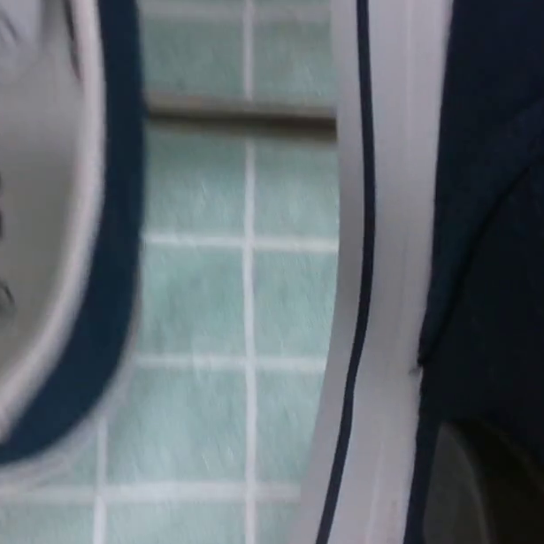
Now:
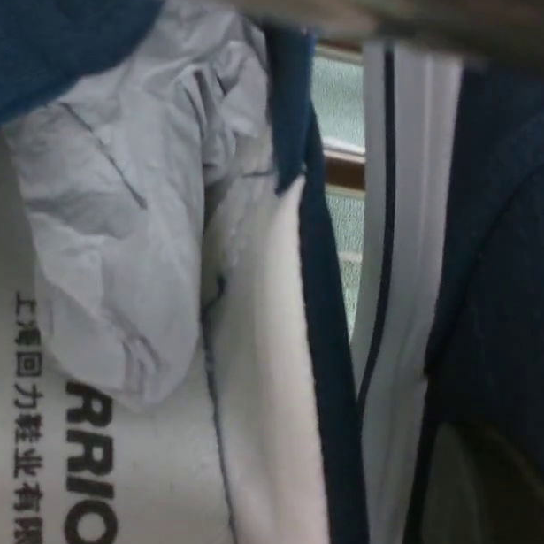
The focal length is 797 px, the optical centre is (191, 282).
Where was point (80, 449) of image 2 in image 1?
out of view
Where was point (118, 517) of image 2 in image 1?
[0, 172]
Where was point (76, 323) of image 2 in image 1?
out of view
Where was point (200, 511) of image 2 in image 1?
[69, 167]
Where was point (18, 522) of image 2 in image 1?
out of view
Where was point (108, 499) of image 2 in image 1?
out of view
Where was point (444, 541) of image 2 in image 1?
on the gripper
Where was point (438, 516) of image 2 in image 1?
on the gripper
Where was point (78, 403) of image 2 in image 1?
out of view
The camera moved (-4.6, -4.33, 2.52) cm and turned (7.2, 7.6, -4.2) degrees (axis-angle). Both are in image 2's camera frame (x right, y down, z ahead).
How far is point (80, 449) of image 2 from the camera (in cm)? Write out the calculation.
Same point in image 1: out of view, so can't triangulate
Estimated depth ≈ 12.9 cm
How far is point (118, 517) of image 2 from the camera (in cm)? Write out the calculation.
Same point in image 1: (0, 172)
Lens distortion: small
Corrected for the turn = (0, 172) rotated by (-7.2, -7.6, 4.2) degrees = (-108, 252)
Disparity in y = 252 - 517 = -265 px
Pixels from centre = 252 - 282 = -30 px
Depth = (focal length · move down - pixels from centre · move ahead) / disparity = (797 · (-4.33) - (-30) · 2.52) / (-265) = (-3451.01 - (-75.6)) / (-265) = -3375.41 / (-265) = 12.7 cm
